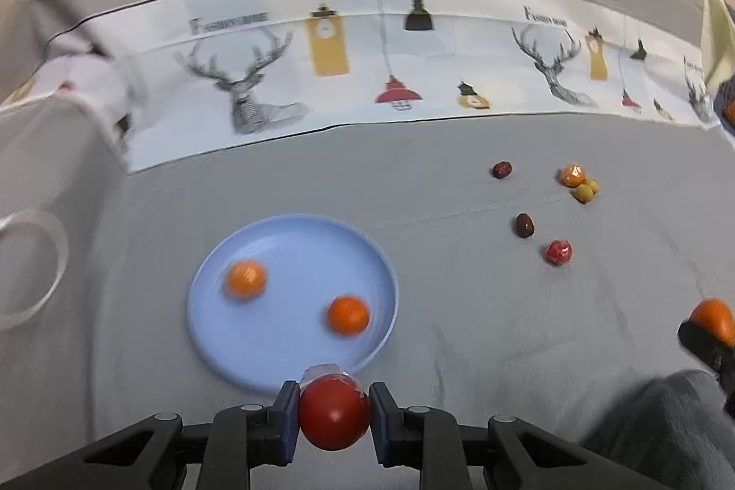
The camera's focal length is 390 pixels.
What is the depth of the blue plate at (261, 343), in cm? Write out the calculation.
Physical size ≈ 20.6 cm
Edge pixels: (189, 326), (394, 273)
Size in pixels = √((394 − 189)² + (326 − 273)²) = 212 px
Distance = focal length × physical size ÷ size in pixels = 390 × 20.6 ÷ 212 = 37.9 cm
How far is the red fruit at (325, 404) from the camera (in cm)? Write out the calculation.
Physical size ≈ 2.4 cm
Edge pixels: (308, 385), (356, 440)
Size in pixels = √((356 − 308)² + (440 − 385)²) = 73 px
Distance = focal length × physical size ÷ size in pixels = 390 × 2.4 ÷ 73 = 12.8 cm
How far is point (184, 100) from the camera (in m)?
0.56
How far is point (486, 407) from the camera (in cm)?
33.2
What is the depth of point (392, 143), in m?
0.55
